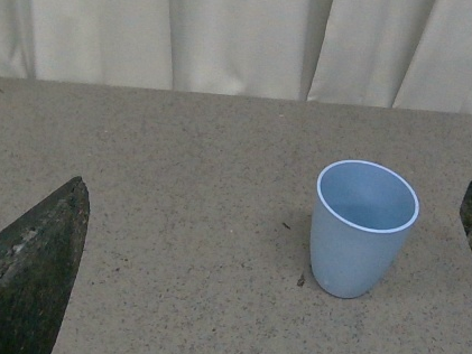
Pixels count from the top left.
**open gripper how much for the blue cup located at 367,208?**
~7.1 cm

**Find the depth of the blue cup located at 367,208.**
~39.9 cm

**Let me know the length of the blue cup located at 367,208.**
~11.5 cm

